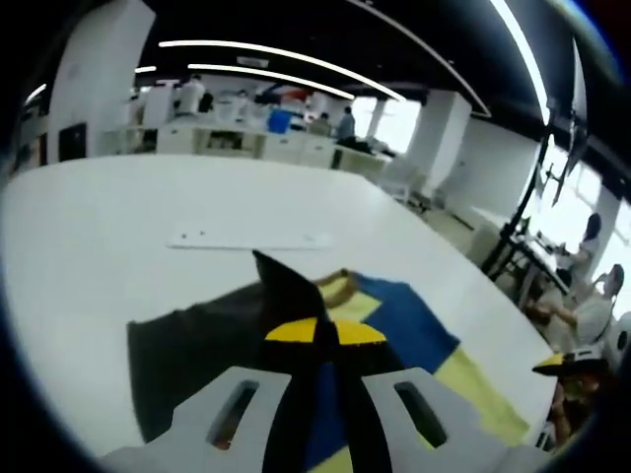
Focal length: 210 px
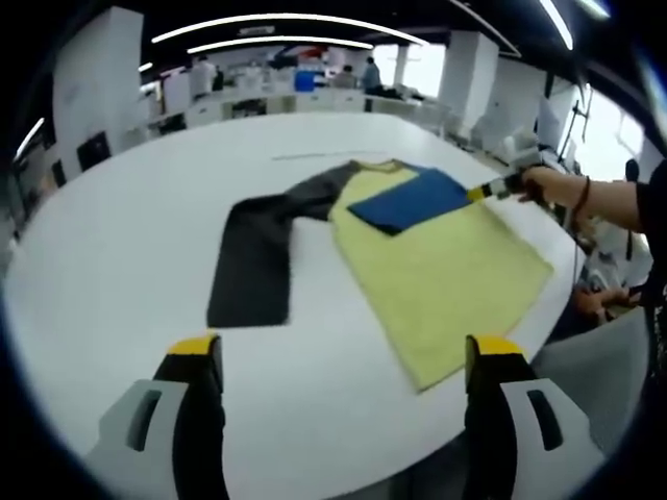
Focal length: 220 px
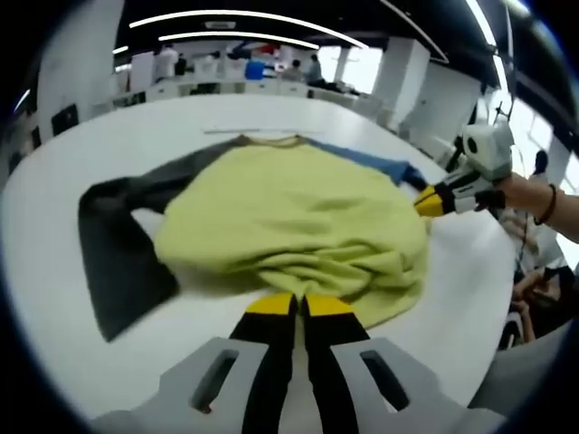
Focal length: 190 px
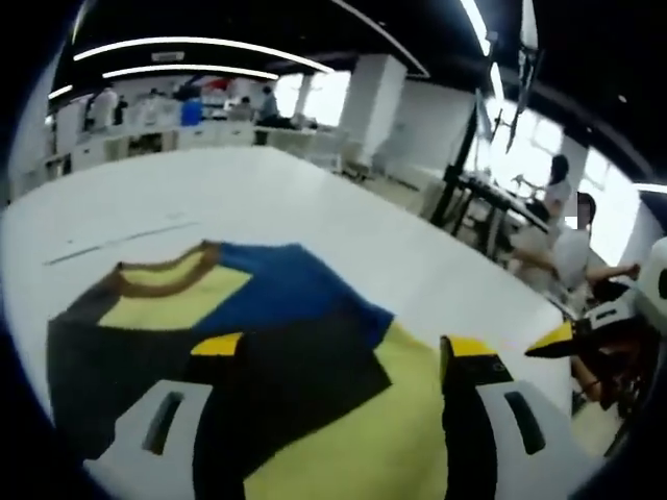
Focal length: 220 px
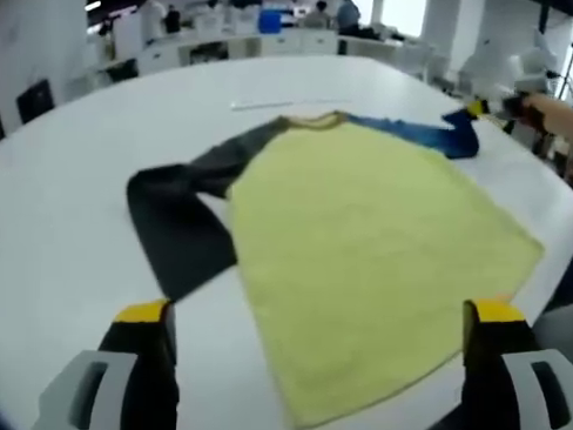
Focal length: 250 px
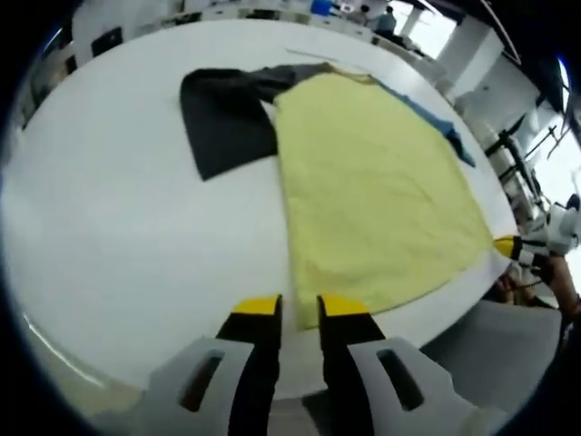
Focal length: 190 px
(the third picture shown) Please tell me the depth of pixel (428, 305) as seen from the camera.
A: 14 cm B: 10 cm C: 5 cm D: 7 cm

A

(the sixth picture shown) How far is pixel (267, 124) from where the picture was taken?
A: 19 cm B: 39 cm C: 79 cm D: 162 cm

A

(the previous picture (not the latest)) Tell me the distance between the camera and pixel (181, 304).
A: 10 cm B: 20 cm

B

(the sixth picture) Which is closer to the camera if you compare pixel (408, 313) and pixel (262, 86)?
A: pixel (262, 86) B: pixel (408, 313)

B

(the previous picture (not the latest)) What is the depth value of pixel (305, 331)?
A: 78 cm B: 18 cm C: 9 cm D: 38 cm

B

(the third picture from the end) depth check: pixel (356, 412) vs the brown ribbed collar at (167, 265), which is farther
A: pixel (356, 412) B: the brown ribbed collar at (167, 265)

B

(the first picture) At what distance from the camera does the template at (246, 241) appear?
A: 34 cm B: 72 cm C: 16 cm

A

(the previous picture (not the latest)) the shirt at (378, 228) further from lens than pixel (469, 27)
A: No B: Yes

A

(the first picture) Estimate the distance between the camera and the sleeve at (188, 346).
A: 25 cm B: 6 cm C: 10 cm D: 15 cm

D

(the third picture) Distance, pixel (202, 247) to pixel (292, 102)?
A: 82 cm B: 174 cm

A

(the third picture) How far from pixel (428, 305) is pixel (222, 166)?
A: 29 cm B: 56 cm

A

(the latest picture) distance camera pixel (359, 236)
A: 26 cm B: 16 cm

B

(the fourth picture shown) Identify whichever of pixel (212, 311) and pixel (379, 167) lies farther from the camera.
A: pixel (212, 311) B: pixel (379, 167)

B

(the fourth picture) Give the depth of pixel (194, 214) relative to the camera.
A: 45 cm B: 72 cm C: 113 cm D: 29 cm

D

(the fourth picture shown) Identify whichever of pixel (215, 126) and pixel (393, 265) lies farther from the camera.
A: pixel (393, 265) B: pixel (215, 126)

B

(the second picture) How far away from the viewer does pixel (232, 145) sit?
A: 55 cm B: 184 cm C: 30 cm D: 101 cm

A

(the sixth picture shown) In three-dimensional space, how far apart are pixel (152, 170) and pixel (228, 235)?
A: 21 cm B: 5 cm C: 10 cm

C

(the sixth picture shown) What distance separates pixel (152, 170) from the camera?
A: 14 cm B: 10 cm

A

